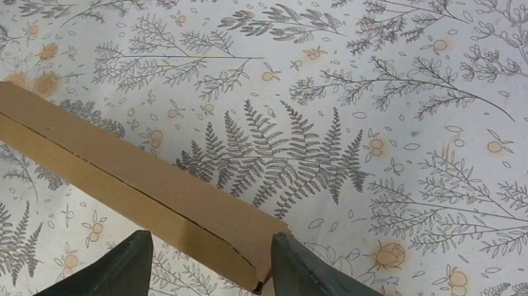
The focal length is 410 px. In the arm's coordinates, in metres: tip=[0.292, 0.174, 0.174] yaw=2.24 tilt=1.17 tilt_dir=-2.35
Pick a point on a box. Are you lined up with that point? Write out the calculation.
Box: at (201, 220)
Going straight down, the gripper lands at: (229, 251)
Error right in the image ≈ -0.012 m
Error up in the image ≈ 0.015 m
Image right, in the arm's axes = (cos(yaw), sin(yaw)) = (cos(2.24), sin(2.24)) = (-0.620, 0.784)
Image up, in the arm's axes = (-sin(yaw), cos(yaw)) = (-0.784, -0.620)
Move = error right × image right + error up × image up = -0.012 × (-0.620, 0.784) + 0.015 × (-0.784, -0.620) = (-0.004, -0.019) m
New position = tip + move = (0.292, 0.174) + (-0.004, -0.019) = (0.288, 0.155) m
Distance to move = √((-0.004)² + (-0.019)²) = 0.019 m
Lined up (within 0.02 m)? 0.019 < 0.02, so yes
